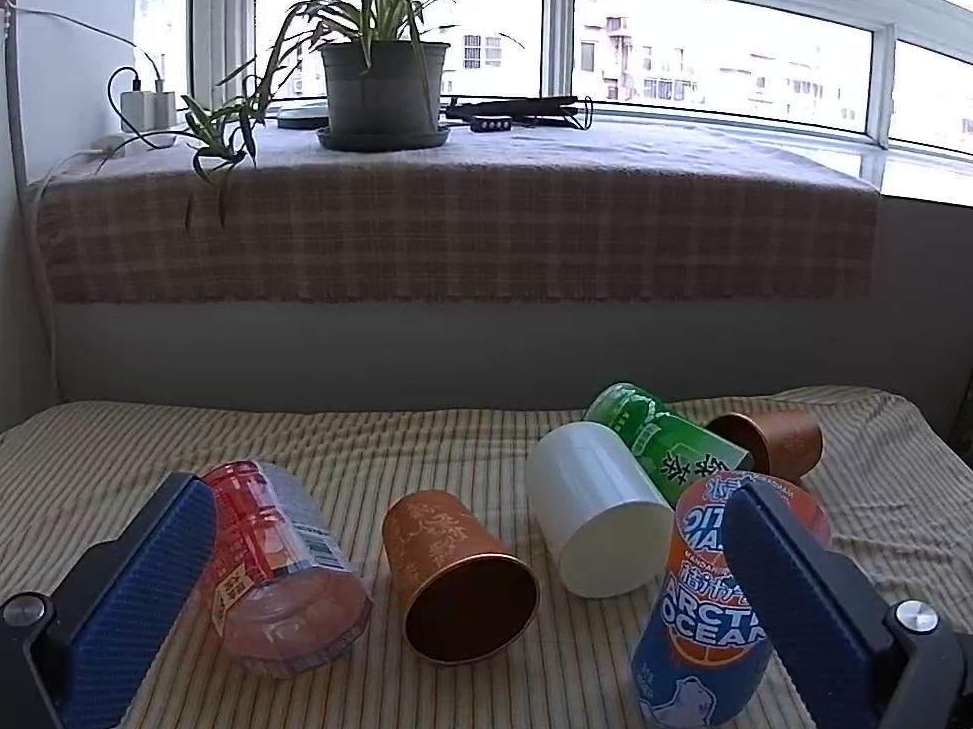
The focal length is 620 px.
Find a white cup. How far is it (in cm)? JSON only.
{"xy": [602, 517], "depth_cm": 29.7}
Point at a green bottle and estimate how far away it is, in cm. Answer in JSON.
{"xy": [669, 445], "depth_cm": 37.5}
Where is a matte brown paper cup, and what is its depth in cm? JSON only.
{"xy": [469, 599], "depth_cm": 30.0}
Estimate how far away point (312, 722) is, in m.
0.239
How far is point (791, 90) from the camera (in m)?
1.278
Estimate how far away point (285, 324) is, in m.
0.580
